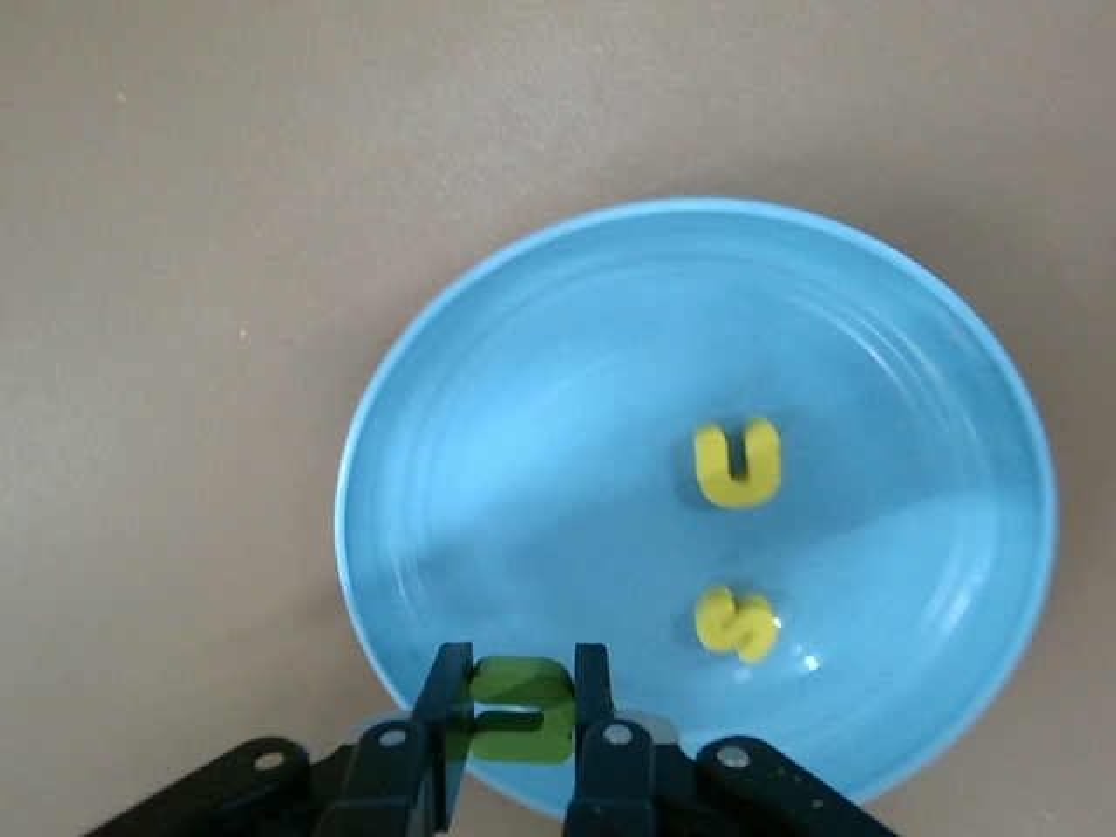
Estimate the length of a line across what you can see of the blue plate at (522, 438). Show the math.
True size ≈ 18.9 cm
Edges: (358, 407), (1053, 553)
Size in the image = √((1053 − 358)² + (553 − 407)²) = 710 px
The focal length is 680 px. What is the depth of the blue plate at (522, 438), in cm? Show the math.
Depth = focal length × true size ÷ size in the image = 680 × 18.9 ÷ 710 = 18.1 cm
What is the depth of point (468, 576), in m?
0.213
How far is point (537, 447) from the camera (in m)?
0.201
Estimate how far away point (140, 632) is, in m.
0.236
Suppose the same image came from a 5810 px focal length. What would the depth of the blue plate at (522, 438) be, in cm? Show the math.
Depth = focal length × true size ÷ size in the image = 5810 × 18.9 ÷ 710 = 154.7 cm
